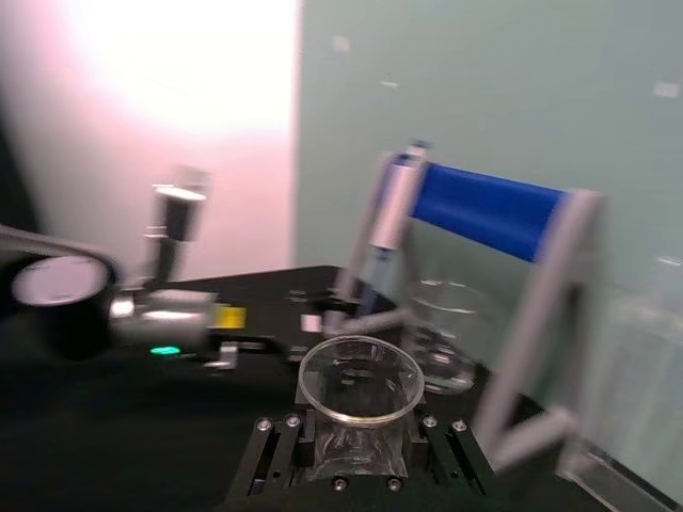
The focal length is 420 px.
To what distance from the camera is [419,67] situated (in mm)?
637

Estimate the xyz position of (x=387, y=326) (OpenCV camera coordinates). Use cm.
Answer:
(7.7, 11.2, 66.5)

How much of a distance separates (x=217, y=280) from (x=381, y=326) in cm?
31.7

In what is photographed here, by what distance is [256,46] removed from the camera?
95.5 centimetres

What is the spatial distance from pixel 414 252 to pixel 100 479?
1.672ft

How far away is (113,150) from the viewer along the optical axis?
0.920 meters

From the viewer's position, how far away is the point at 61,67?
825mm

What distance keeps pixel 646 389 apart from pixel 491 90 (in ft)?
1.229

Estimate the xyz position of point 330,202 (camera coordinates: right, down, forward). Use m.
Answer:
(-0.019, -0.121, 0.943)

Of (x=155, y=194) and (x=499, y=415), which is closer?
(x=499, y=415)

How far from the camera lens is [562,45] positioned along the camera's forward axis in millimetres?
438

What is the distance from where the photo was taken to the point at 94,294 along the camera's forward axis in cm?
33.9

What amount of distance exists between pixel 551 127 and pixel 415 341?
289 millimetres

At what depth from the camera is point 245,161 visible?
104.6 cm

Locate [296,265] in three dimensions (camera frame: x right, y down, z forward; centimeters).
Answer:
(-11.9, 2.4, 117.5)

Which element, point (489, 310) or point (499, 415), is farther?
point (489, 310)

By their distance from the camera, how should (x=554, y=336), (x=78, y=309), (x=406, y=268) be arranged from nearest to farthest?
(x=78, y=309) → (x=554, y=336) → (x=406, y=268)

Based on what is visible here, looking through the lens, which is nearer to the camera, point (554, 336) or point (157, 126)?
point (554, 336)

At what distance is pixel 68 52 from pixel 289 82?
457mm

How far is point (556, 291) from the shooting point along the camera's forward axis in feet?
1.173

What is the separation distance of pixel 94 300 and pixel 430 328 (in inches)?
13.59

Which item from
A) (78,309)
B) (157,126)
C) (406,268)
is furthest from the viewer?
(157,126)

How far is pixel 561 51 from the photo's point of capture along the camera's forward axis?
440 millimetres
